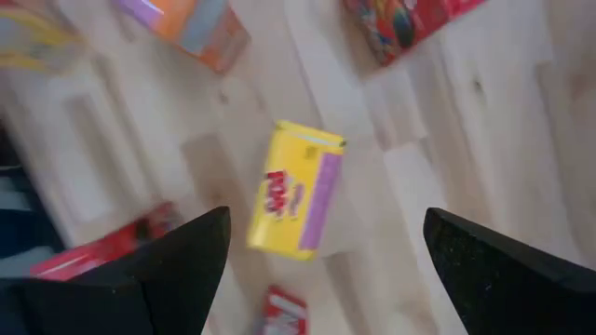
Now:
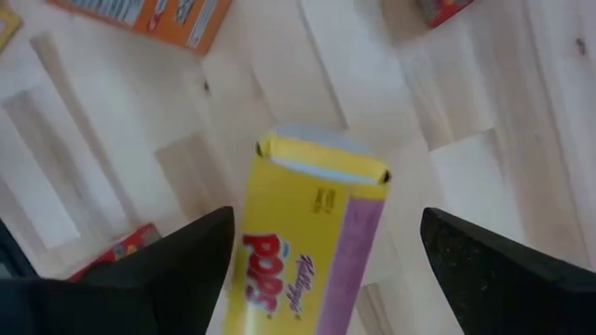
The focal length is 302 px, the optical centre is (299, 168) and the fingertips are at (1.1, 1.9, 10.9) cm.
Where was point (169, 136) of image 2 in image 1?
[192, 133]
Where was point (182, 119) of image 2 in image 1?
[203, 121]
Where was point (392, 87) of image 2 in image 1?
[356, 106]
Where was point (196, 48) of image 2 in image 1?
[220, 71]
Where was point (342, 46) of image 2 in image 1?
[323, 76]
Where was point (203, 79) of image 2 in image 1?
[221, 92]
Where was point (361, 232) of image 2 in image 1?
[329, 171]
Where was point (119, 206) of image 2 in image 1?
[147, 187]
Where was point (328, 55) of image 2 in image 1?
[313, 81]
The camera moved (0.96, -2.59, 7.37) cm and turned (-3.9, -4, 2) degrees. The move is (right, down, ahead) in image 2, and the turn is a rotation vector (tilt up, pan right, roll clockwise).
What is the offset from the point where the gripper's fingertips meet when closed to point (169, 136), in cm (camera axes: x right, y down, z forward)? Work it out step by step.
In image 1: (192, 133)
Lens distortion: small
With the camera's turn undone = (192, 133) rotated by (3.9, 4, -2) degrees = (213, 116)
Disparity in x = 213 - 169 = 44 px
Pixels from centre = 213 - 299 = -86 px
Depth = (focal length × move right - pixels from centre × move ahead) / disparity = (302 × 0.96 - (-86) × 7.37) / 44 = (289.92 - (-633.82)) / 44 = 923.74 / 44 = 21.0 cm
Right of the camera = (x - centre x) × depth / focal length = (169 - 299) × 21.0 / 302 = -9.0 cm
Down from the camera = (y - centre y) × depth / focal length = (136 - 168) × 21.0 / 302 = -2.2 cm
Offset = (right, down, depth) - fingertips = (-9.0, -2.2, 21.0) - (1.1, 1.9, 10.9) = (-10.1, -4.1, 10.1) cm
Between the fingers? no
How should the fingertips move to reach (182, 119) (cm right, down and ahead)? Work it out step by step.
In image 1: (203, 121)
Lens distortion: small
With the camera's turn undone = (203, 121) rotated by (3.9, 4, -2) degrees = (223, 104)
Disparity in x = 223 - 182 = 41 px
Pixels from centre = 223 - 299 = -76 px
Depth = (focal length × move right - pixels from centre × move ahead) / disparity = (302 × 0.96 - (-76) × 7.37) / 41 = (289.92 - (-560.12)) / 41 = 850.04 / 41 = 20.7 cm
Right of the camera = (x - centre x) × depth / focal length = (182 - 299) × 20.7 / 302 = -8.0 cm
Down from the camera = (y - centre y) × depth / focal length = (119 - 168) × 20.7 / 302 = -3.4 cm
Offset = (right, down, depth) - fingertips = (-8.0, -3.4, 20.7) - (1.1, 1.9, 10.9) = (-9.1, -5.3, 9.8) cm
Between the fingers? no
